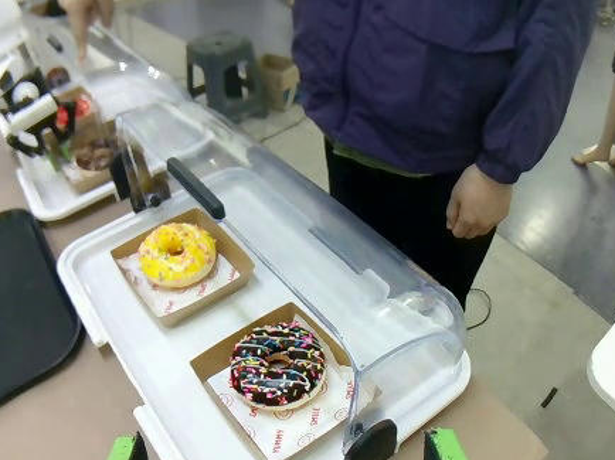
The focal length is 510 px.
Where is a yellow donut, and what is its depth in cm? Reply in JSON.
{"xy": [177, 254], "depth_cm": 61.2}
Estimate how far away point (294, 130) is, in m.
2.447
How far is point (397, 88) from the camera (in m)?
0.592
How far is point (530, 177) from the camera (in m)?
2.240
